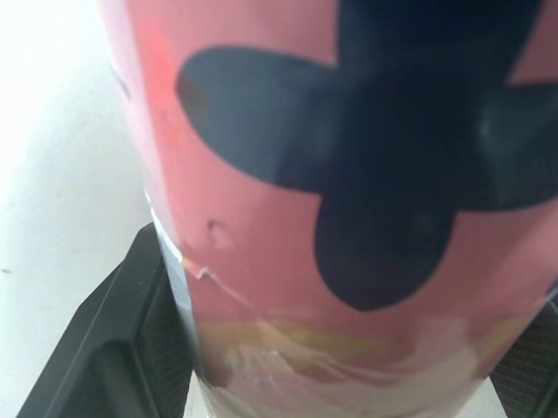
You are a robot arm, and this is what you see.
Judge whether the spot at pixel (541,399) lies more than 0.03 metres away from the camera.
yes

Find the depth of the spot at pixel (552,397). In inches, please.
2.4 inches

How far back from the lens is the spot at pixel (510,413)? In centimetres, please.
6.9 centimetres

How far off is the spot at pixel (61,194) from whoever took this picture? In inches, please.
4.9 inches

